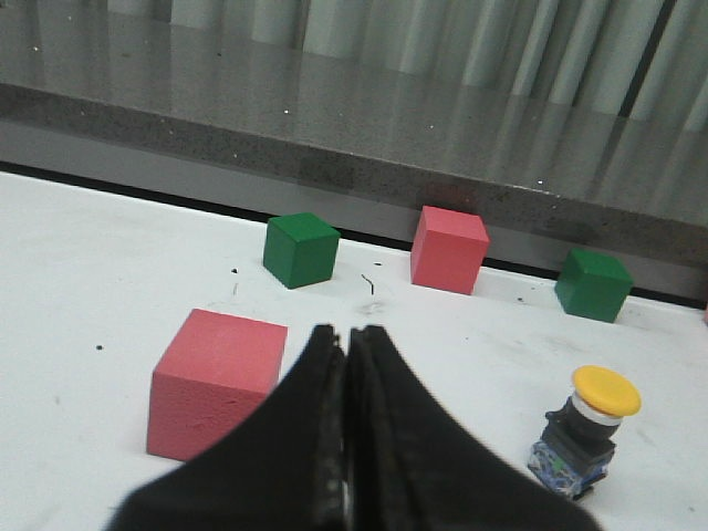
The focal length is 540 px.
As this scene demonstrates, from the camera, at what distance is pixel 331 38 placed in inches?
43.27

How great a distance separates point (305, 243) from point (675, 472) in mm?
314

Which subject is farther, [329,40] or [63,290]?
[329,40]

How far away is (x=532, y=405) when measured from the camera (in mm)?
400

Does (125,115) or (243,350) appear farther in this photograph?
(125,115)

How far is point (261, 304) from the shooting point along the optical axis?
448 mm

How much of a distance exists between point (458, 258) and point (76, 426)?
13.16 inches

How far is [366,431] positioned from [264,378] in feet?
0.669

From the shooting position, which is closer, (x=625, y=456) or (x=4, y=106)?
(x=625, y=456)

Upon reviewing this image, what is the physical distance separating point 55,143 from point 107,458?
39.2 centimetres

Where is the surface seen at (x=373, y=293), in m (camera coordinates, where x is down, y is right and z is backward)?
(0.048, 0.017, -0.495)

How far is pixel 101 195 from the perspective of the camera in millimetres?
569

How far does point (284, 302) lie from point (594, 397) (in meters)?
0.248

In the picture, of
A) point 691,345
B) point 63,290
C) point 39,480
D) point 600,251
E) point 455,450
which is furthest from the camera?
point 600,251

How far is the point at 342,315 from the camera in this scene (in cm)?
45.6

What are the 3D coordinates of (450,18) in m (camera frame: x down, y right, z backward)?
(-0.448, 0.193, -1.099)

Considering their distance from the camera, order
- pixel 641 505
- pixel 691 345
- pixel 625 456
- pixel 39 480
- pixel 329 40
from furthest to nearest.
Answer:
pixel 329 40 → pixel 691 345 → pixel 625 456 → pixel 641 505 → pixel 39 480

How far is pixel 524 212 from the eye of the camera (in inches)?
22.01

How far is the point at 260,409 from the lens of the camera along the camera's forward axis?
0.259ft

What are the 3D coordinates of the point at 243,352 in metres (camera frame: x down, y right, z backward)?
(0.061, -0.061, -0.298)

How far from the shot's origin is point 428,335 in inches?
17.87

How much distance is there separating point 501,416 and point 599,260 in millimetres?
231

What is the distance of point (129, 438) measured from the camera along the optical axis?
30.6cm
